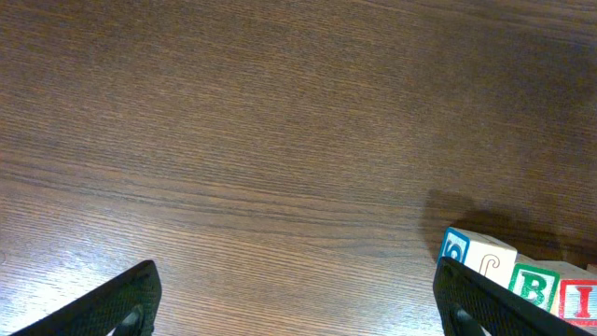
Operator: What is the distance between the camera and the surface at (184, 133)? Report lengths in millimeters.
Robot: Estimated at 210 millimeters.
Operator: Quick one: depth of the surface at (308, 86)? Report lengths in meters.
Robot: I'd say 0.208 meters.
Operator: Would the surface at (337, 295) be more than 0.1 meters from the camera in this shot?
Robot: yes
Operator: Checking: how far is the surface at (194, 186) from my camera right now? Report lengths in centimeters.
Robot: 21.2 centimeters.
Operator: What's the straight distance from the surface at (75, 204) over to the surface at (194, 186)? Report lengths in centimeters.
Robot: It comes to 8.7 centimeters.
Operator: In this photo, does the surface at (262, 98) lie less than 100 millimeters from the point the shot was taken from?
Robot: no
